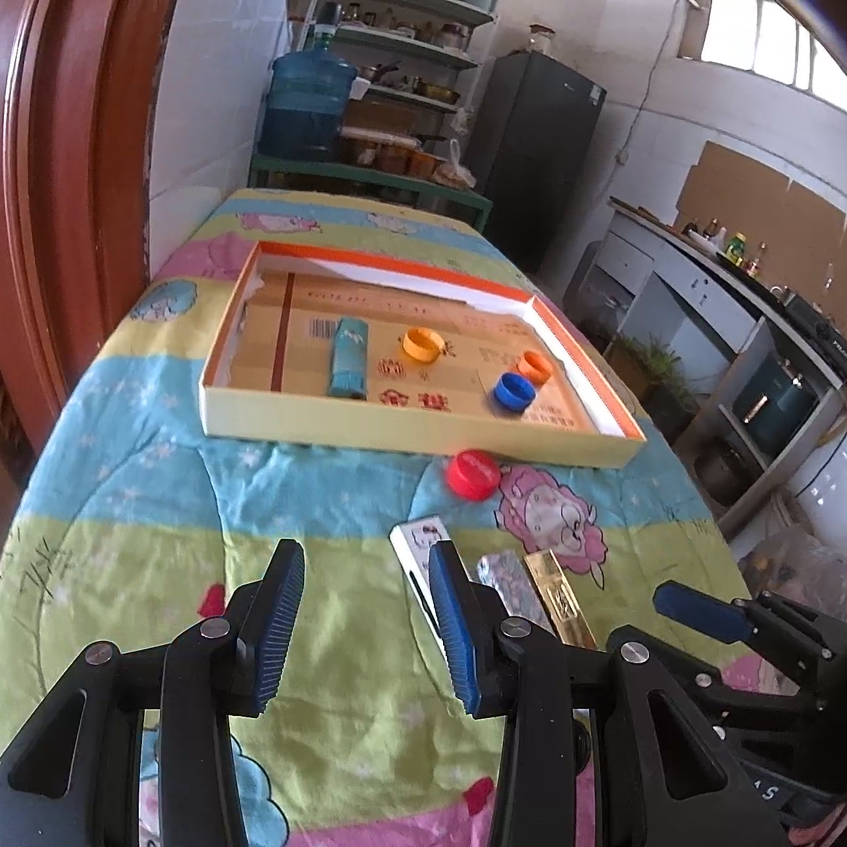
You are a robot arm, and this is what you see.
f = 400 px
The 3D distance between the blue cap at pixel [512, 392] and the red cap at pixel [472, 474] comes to 11.2 centimetres.
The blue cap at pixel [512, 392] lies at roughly 29.4 centimetres from the camera.
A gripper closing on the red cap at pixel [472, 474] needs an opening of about 3.0 centimetres.
